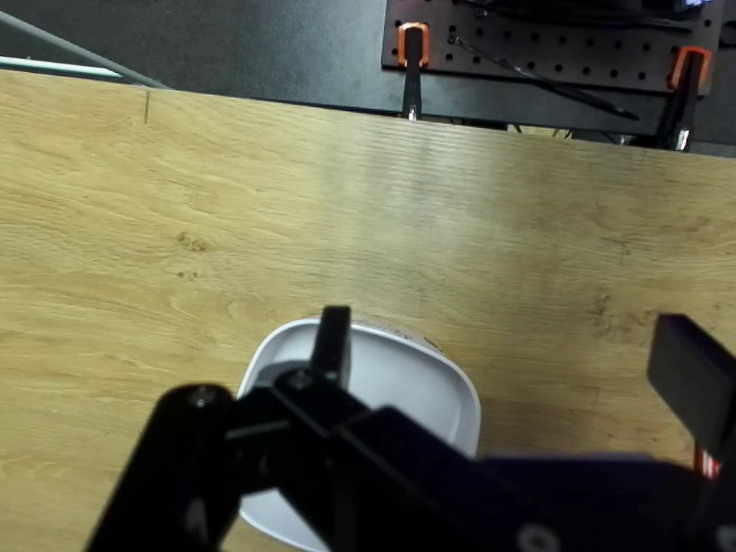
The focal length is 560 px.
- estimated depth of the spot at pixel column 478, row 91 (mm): 530
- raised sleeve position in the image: No raised sleeve visible
